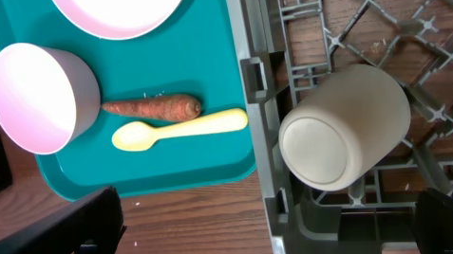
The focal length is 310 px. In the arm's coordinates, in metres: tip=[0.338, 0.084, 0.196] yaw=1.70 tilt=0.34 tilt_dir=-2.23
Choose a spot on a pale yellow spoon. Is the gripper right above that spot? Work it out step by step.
Pale yellow spoon: at (135, 137)
Where the gripper would land: (305, 121)
Offset right in the picture ≈ -0.196 m
Offset up in the picture ≈ -0.062 m
Picture right, in the arm's axes = (cos(yaw), sin(yaw)) = (cos(1.70), sin(1.70)) = (-0.129, 0.992)
Picture up, in the arm's axes = (-sin(yaw), cos(yaw)) = (-0.992, -0.129)
Move = offset right × picture right + offset up × picture up = -0.196 × (-0.129, 0.992) + (-0.062) × (-0.992, -0.129) = (0.087, -0.186) m
Goal = tip + move = (0.338, 0.084) + (0.087, -0.186) = (0.425, -0.102) m
Distance to move = √(0.087² + (-0.186)²) = 0.205 m
Lined up (within 0.02 m)? 0.205 ≥ 0.02, so no
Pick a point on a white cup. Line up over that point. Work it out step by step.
White cup: at (344, 126)
Where the gripper would land: (305, 121)
Offset right in the picture ≈ 0.022 m
Offset up in the picture ≈ 0.001 m
Picture right, in the arm's axes = (cos(yaw), sin(yaw)) = (cos(1.70), sin(1.70)) = (-0.129, 0.992)
Picture up, in the arm's axes = (-sin(yaw), cos(yaw)) = (-0.992, -0.129)
Move = offset right × picture right + offset up × picture up = 0.022 × (-0.129, 0.992) + 0.001 × (-0.992, -0.129) = (-0.004, 0.022) m
Goal = tip + move = (0.338, 0.084) + (-0.004, 0.022) = (0.334, 0.106) m
Distance to move = √((-0.004)² + 0.022²) = 0.022 m
Already lined up (within 0.02 m)? 0.022 ≥ 0.02, so no
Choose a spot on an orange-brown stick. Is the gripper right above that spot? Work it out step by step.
Orange-brown stick: at (178, 107)
Where the gripper would land: (305, 121)
Offset right in the picture ≈ -0.135 m
Offset up in the picture ≈ -0.021 m (measured parallel to the ground, though from here the point appears above the landing spot)
Picture right, in the arm's axes = (cos(yaw), sin(yaw)) = (cos(1.70), sin(1.70)) = (-0.129, 0.992)
Picture up, in the arm's axes = (-sin(yaw), cos(yaw)) = (-0.992, -0.129)
Move = offset right × picture right + offset up × picture up = -0.135 × (-0.129, 0.992) + (-0.021) × (-0.992, -0.129) = (0.038, -0.131) m
Goal = tip + move = (0.338, 0.084) + (0.038, -0.131) = (0.376, -0.047) m
Distance to move = √(0.038² + (-0.131)²) = 0.136 m
Lined up (within 0.02 m)? 0.136 ≥ 0.02, so no
